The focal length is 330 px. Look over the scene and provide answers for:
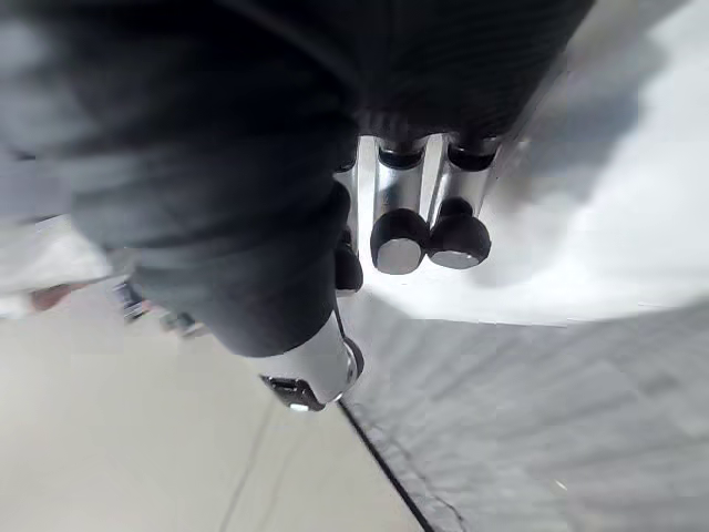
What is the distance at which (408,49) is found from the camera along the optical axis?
7.3 centimetres

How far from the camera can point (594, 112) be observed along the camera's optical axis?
12.2 centimetres

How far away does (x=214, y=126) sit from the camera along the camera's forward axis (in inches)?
1.72

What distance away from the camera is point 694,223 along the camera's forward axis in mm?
126

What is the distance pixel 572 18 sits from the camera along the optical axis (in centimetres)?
6.9

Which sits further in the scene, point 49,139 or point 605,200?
point 605,200

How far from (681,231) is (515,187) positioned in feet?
0.216

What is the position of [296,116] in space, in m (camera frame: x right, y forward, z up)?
(-0.007, 0.050, 0.024)

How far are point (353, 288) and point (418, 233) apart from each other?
0.033 m

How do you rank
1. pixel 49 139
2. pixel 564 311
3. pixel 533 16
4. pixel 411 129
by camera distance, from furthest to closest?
pixel 564 311 > pixel 411 129 > pixel 533 16 > pixel 49 139

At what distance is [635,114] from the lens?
0.115 metres

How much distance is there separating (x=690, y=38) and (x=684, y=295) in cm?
10.9

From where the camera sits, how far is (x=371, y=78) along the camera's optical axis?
0.071 meters

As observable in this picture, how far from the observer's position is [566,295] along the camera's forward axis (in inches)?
7.57

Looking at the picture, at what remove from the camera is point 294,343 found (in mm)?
81

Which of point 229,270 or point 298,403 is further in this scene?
point 298,403

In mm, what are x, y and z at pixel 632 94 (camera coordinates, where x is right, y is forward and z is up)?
(96, 111, 62)

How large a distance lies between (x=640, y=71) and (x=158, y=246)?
0.149 meters

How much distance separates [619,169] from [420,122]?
3.71 inches

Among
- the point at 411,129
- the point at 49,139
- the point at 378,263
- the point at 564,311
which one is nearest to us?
the point at 49,139

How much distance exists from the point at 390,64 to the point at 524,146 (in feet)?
0.341

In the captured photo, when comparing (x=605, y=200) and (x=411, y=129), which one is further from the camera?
(x=605, y=200)

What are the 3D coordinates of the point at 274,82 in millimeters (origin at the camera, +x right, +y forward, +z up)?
(-10, 46, 27)
